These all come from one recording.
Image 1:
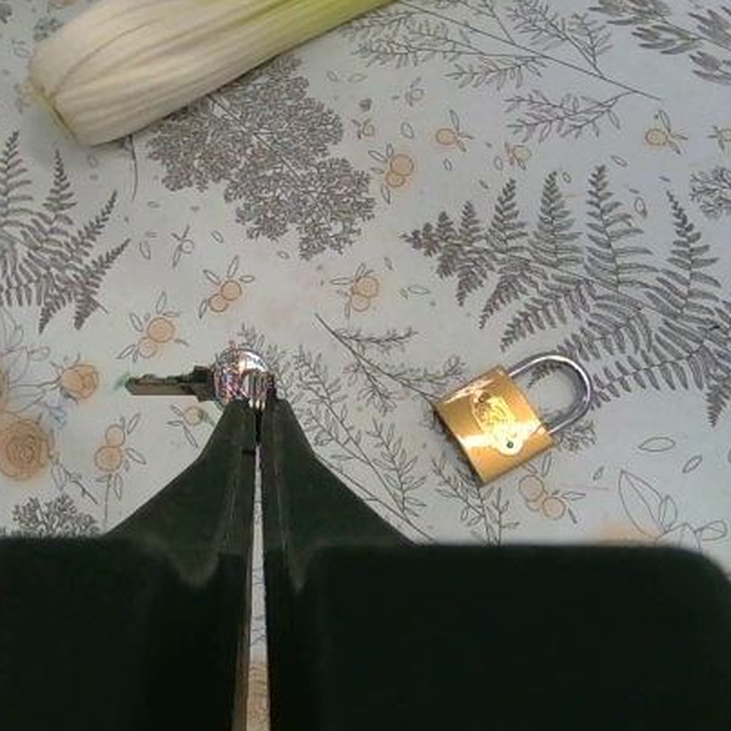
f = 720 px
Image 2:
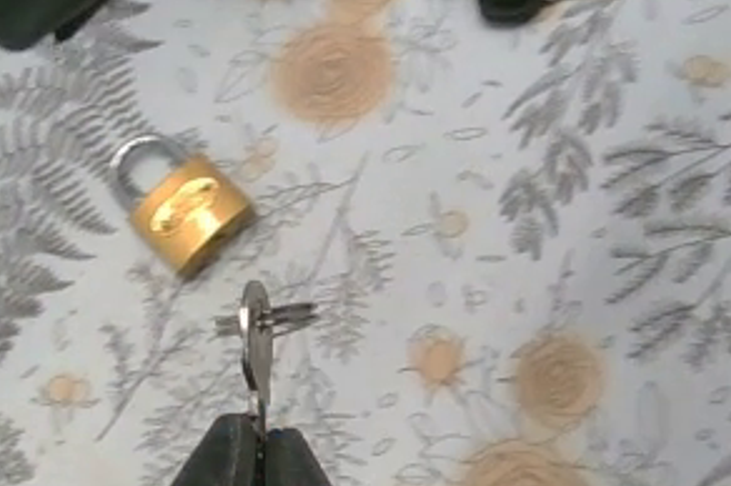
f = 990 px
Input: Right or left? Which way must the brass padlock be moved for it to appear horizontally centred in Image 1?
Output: left
